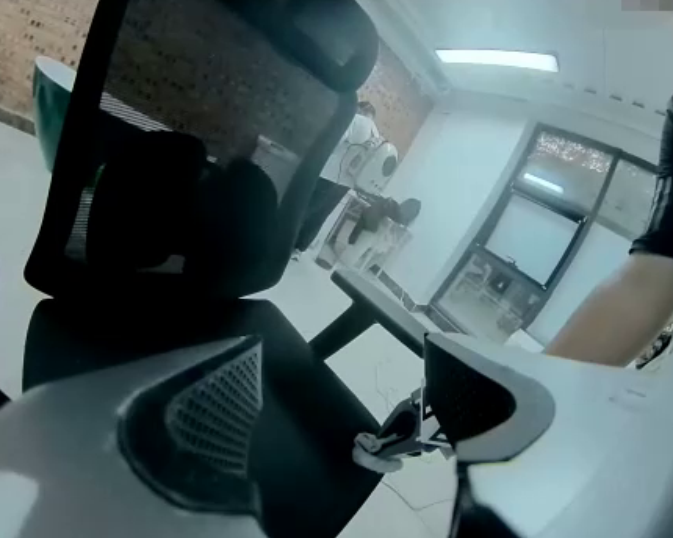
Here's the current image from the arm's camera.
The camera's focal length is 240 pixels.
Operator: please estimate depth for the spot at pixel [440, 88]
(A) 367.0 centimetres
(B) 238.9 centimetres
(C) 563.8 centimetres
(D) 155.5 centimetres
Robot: B
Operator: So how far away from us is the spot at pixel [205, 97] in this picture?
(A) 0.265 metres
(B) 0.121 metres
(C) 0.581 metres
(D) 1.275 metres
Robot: A
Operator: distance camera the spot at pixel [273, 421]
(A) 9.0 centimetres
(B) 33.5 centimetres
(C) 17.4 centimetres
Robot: B
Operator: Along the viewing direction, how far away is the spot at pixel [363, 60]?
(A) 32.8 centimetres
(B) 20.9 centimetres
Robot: A
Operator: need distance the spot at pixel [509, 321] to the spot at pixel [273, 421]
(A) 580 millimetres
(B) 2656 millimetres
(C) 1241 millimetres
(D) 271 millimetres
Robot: B
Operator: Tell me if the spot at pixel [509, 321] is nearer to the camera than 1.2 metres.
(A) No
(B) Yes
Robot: A
